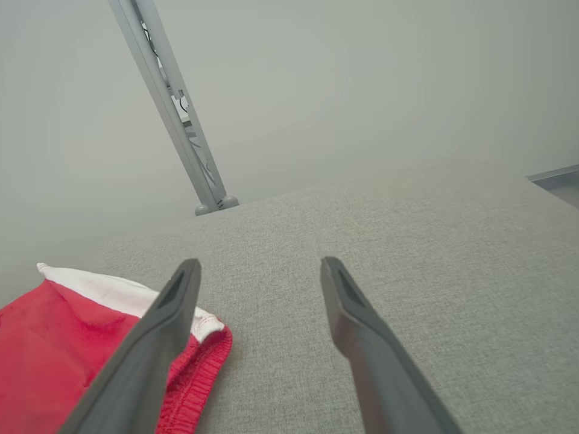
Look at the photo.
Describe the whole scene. Two dark gripper fingers reach in from the bottom edge over a wide grey textured surface. A red garment with a white section and a ribbed red edge lies at the lower left, partly out of view. Behind the surface is a plain pale wall or panel, with a slanted metal post holding some cables at the upper left.
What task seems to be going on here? The gripper seems to be handling or about to handle a piece of clothing, perhaps to fold it.
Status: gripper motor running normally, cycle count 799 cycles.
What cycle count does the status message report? 799 cycles
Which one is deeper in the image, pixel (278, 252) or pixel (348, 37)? pixel (348, 37)
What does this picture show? A two-fingered gripper is held over a grey fabric-like surface, with a red and white piece of clothing at the lower left.
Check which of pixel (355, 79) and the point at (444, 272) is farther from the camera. pixel (355, 79)
